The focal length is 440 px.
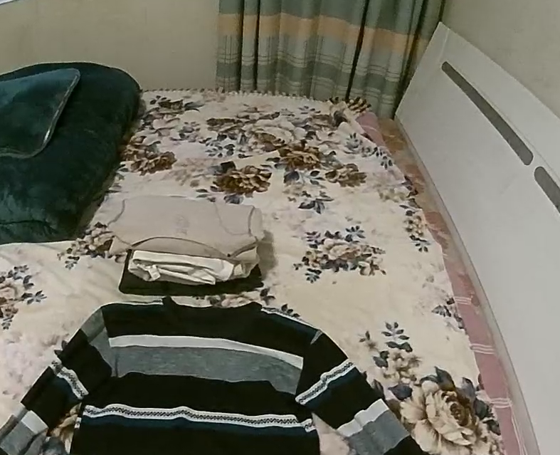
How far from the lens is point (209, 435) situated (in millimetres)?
669

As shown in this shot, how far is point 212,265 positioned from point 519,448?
0.727 meters

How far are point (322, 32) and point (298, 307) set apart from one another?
48.57 inches

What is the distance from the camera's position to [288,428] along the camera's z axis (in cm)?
69.2

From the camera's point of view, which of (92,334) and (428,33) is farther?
(428,33)

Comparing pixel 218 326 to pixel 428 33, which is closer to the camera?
pixel 218 326

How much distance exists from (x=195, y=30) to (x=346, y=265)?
4.047ft

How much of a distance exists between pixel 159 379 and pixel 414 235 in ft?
2.413

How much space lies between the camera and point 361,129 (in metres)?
1.522

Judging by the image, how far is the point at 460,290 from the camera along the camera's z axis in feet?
3.328

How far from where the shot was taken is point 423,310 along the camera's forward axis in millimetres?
939

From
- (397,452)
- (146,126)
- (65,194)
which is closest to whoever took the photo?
(397,452)

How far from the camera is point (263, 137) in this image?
1398mm

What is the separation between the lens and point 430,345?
87.0cm

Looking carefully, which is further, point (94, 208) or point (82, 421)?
point (94, 208)

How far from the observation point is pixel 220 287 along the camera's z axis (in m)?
0.917

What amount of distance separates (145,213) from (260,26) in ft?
3.511

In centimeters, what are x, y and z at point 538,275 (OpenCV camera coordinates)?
(57.7, 8.0, 86.0)

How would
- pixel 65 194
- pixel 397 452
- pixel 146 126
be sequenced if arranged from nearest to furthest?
pixel 397 452 < pixel 65 194 < pixel 146 126

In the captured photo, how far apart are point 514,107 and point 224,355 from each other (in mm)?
965

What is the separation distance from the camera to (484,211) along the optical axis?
1.104 m

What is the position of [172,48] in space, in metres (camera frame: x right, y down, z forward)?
(-0.440, -0.778, 1.714)

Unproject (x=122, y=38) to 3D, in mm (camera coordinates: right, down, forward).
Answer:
(-646, -834, 1665)
